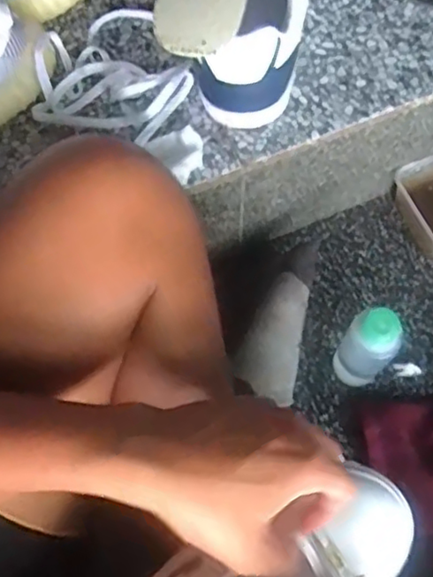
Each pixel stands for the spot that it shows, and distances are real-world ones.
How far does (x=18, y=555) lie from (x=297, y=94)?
0.42 metres

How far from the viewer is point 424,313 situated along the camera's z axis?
66.5cm

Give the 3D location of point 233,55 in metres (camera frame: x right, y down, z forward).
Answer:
(0.013, -0.171, 0.454)

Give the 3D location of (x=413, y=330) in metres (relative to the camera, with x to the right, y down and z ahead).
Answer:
(0.201, 0.041, 0.660)

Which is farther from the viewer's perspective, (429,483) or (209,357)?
(429,483)

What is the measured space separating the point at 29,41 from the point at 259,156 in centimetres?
21.3

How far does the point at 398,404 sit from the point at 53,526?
0.34 m

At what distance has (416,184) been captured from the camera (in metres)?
0.70

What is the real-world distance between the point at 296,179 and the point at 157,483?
1.089ft

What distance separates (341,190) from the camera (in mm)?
656

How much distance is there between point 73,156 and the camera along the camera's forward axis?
42.3 centimetres

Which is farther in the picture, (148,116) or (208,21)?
(148,116)

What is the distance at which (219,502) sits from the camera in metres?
0.35

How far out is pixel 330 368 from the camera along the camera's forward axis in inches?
25.51

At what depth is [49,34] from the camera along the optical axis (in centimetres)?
52.8

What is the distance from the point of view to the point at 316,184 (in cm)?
61.3

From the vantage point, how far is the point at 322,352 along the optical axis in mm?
654

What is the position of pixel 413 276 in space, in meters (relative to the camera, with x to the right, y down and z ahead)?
(0.209, -0.014, 0.682)

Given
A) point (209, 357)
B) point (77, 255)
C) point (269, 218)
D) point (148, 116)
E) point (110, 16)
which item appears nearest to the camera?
point (77, 255)

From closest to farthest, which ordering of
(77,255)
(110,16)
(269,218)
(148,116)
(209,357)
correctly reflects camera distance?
(77,255)
(209,357)
(148,116)
(110,16)
(269,218)

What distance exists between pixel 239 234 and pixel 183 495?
34.3 cm

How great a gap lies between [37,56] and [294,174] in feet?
0.80
